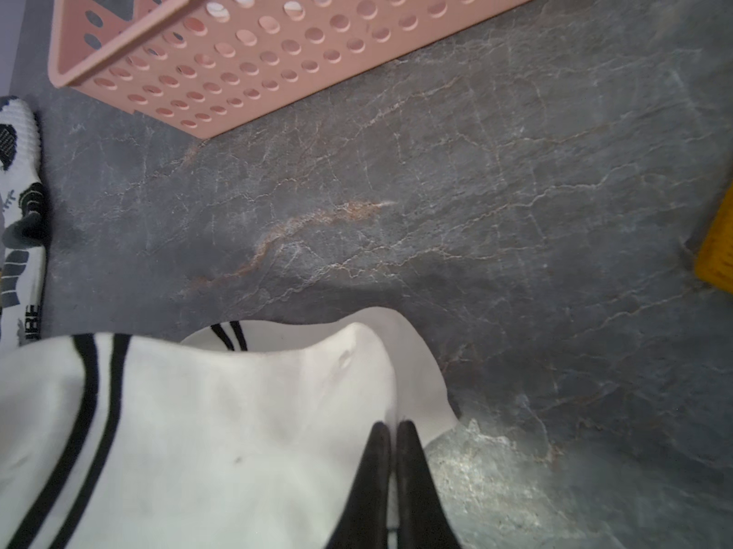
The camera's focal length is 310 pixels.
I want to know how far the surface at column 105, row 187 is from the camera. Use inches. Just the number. 12.3
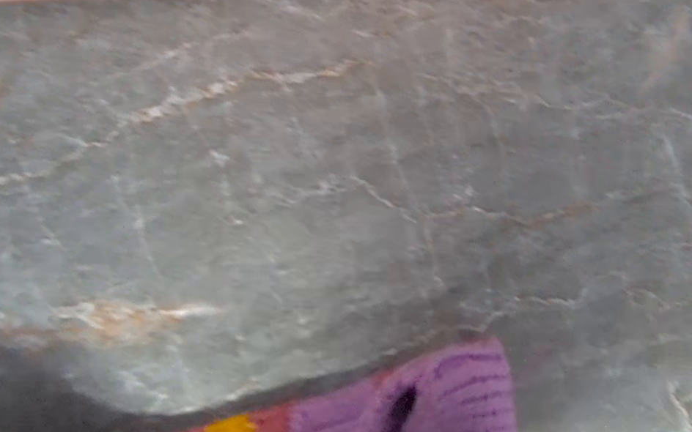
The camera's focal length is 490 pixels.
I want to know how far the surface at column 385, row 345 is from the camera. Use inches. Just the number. 5.3
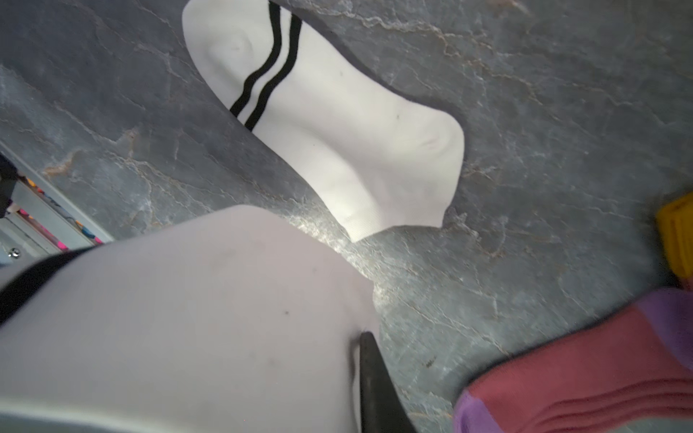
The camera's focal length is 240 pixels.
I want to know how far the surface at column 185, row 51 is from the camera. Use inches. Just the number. 6.5
